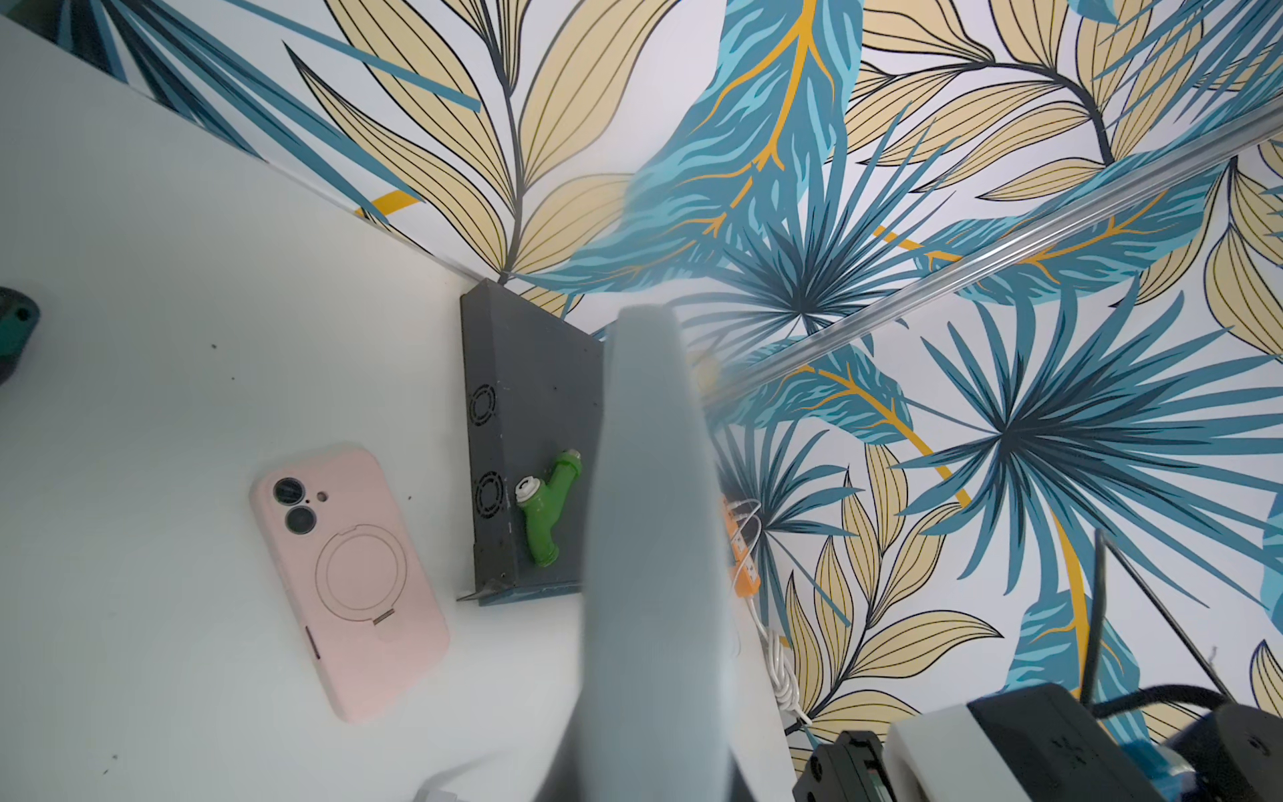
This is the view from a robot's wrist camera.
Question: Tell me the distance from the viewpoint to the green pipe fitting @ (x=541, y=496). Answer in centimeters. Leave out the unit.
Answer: 36.9

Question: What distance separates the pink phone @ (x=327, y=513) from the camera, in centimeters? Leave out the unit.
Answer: 28.6

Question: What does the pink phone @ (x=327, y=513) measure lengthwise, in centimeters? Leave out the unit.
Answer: 15.0

